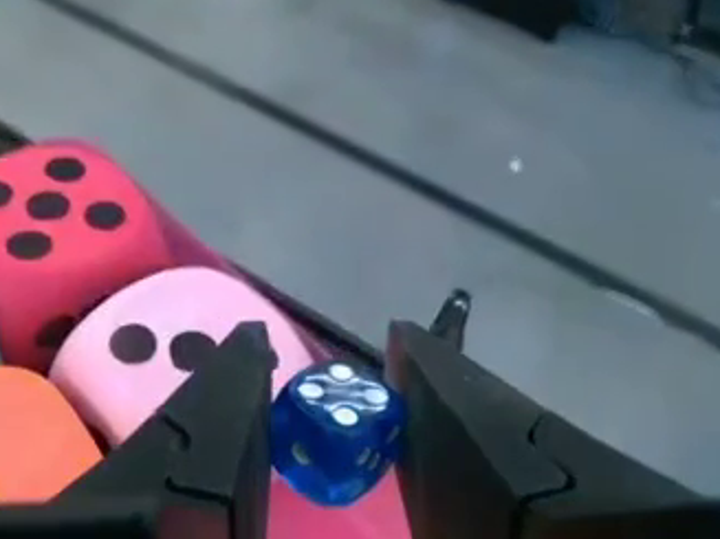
Question: How far away does pixel [573, 333] sit from the point where this was shot? Answer in metres.
Answer: 1.60 metres

Question: How far away does the small blue die at [335, 430] sit from the point where this was shot? Answer in metres.
Answer: 0.09 metres

Question: How far away does pixel [560, 62] sit from the point where this was shot? Answer in metres.
Answer: 2.47 metres

Question: How far away does pixel [47, 262] sit from the point where this was shot? Answer in metres.
Answer: 0.25 metres

Question: How far away does pixel [148, 95] sit from the point where this was shot? Answer in metres.
Answer: 1.78 metres

